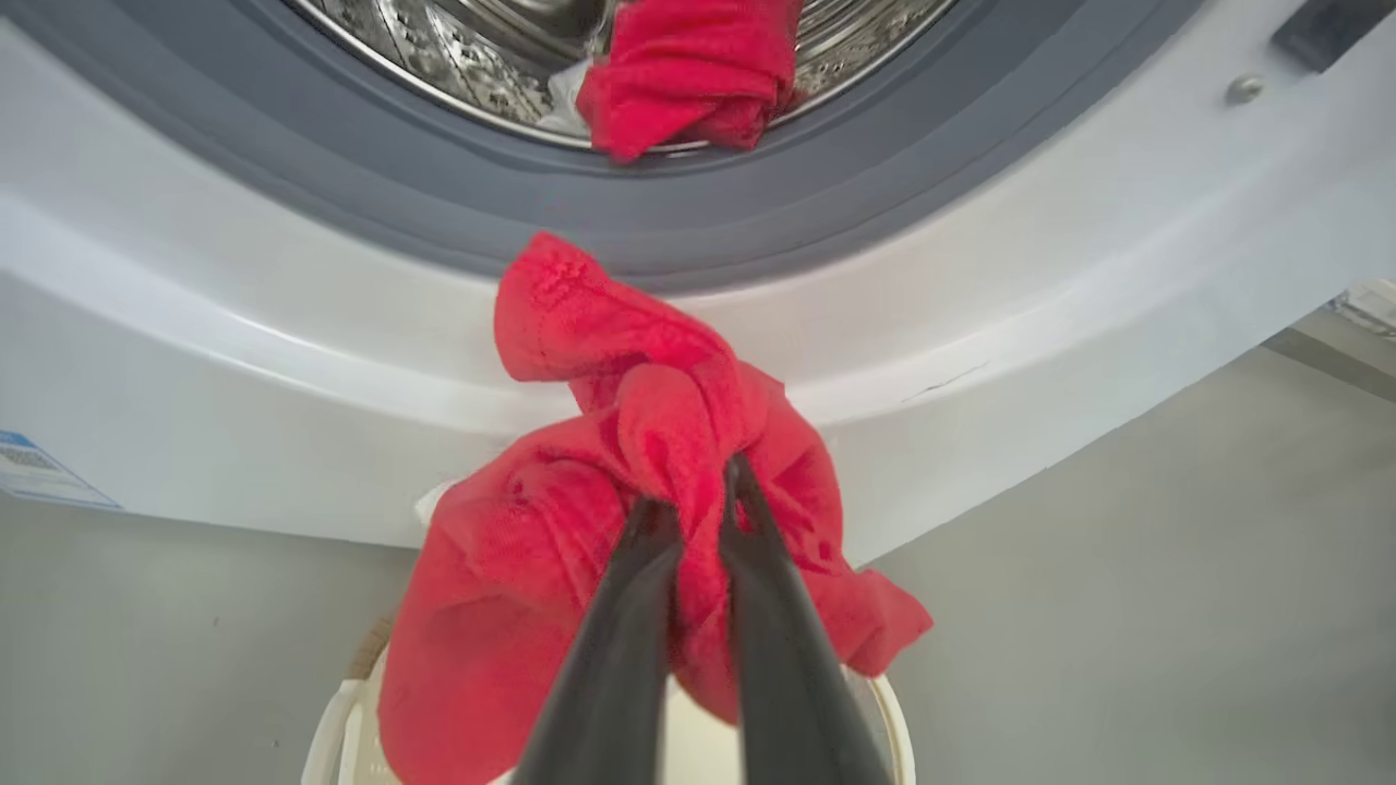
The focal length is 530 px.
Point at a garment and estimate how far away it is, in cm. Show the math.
Position in the image: (695, 77)
Edges: (585, 81), (793, 81)
Apparent size = 793 - 585 = 208 px
True size ≈ 7.9 cm
Depth = focal length × true size / apparent size = 530 × 7.9 / 208 = 20.1 cm
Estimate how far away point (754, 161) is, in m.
0.21
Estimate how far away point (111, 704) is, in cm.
30.5
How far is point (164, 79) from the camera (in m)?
0.15
